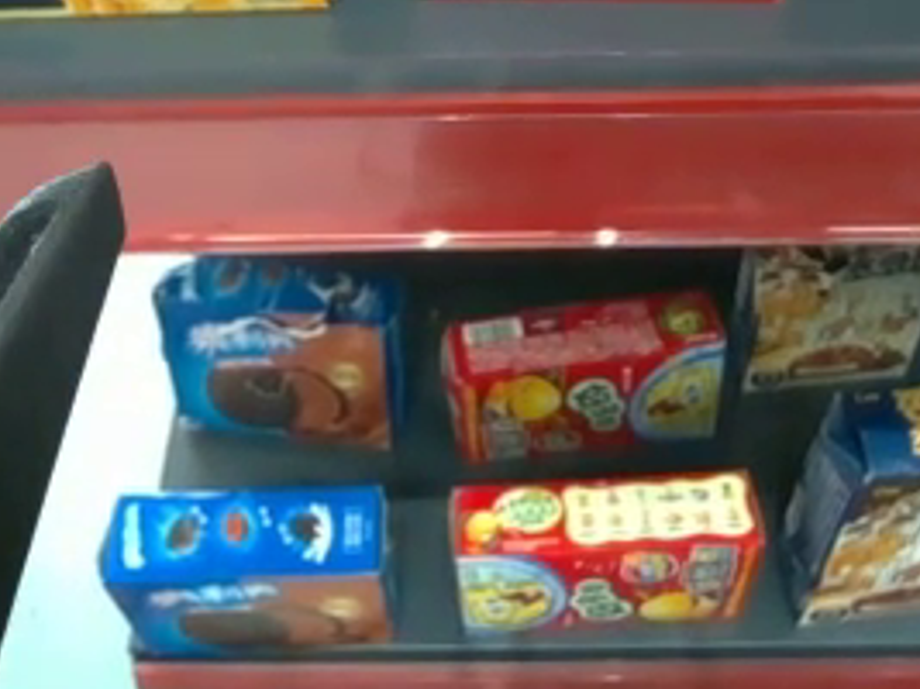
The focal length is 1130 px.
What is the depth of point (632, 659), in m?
0.561
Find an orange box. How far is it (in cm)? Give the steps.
Position in the image: (580, 552)
Opposite edges: (457, 562), (763, 544)
Size in the image = sqrt((763 - 457)^2 + (562 - 544)^2) = 307 px
Physical size: about 14.2 cm
Distance = focal length * physical size / size in the image = 1130 * 14.2 / 307 = 52.3 cm
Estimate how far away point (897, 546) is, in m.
0.510
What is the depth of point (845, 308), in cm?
58.7
